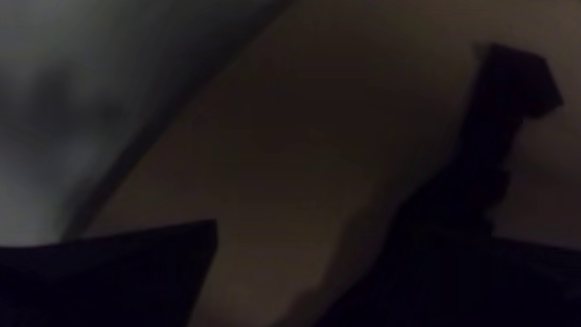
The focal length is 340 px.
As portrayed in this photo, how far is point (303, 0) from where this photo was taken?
54.5cm

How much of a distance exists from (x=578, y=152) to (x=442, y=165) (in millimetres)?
220

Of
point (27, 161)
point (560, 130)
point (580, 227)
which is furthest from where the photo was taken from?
point (27, 161)

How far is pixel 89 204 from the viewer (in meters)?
0.620

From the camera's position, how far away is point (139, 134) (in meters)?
0.630

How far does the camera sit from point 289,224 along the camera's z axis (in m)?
0.418

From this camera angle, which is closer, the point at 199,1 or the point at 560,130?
the point at 560,130

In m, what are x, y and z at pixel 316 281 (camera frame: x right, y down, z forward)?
(0.029, 0.140, 0.387)

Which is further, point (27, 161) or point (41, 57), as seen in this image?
point (27, 161)

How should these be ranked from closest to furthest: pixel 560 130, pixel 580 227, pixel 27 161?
pixel 580 227 < pixel 560 130 < pixel 27 161

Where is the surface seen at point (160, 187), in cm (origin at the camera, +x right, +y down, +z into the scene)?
(-19.2, 3.6, 47.7)

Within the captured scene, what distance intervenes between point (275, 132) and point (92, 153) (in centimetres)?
36.7

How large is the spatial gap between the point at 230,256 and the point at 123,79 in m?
0.353

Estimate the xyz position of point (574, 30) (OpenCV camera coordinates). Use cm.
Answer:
(50.1, -22.9, 41.0)

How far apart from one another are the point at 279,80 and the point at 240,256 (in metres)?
0.256

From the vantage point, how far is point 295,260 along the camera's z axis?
40.1 cm

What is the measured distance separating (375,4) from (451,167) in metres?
0.303

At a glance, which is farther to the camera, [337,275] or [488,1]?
[488,1]

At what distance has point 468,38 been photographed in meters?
0.450

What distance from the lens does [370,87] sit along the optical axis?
18.02 inches

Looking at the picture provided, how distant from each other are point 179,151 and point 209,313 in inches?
9.31

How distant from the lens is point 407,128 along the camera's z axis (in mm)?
425

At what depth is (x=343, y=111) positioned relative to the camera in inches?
17.88
